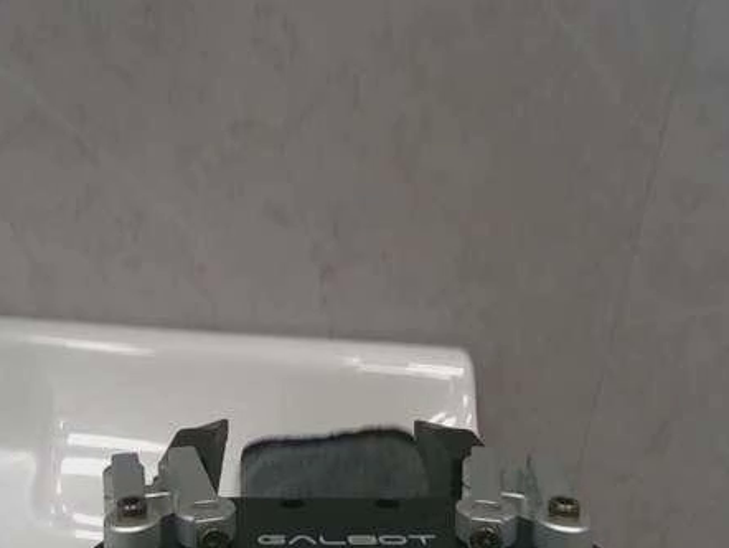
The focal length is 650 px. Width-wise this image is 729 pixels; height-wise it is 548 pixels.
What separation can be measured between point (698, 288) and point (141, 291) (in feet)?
0.968

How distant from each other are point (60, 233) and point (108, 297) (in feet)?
0.139

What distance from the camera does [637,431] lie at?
1.283 ft

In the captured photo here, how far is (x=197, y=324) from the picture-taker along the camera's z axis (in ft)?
1.134

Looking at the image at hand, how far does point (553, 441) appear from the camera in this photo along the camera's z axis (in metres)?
0.386

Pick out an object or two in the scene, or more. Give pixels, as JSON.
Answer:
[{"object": "towel", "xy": [325, 464]}]

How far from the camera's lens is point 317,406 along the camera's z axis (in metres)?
0.334

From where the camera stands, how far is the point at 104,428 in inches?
13.03

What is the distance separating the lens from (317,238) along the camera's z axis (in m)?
0.332

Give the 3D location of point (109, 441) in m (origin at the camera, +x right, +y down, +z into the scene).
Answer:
(-0.135, 0.089, 0.325)

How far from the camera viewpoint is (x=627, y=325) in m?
0.362

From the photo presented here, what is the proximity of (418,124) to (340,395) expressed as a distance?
0.141m

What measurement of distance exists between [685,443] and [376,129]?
262 mm

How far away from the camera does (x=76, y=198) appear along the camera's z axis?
318mm

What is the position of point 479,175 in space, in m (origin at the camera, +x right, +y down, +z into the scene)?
(0.055, -0.048, 0.324)
